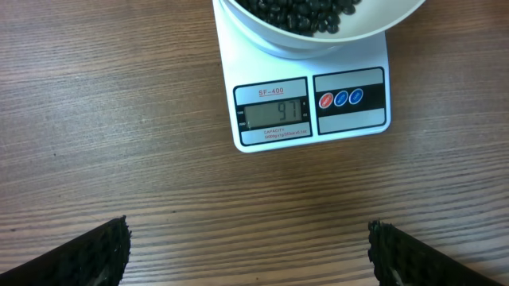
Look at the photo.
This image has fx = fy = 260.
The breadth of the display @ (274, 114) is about 2.1 centimetres.
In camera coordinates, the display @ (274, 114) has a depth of 23.8 centimetres.
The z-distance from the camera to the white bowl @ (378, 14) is 18.8 centimetres.
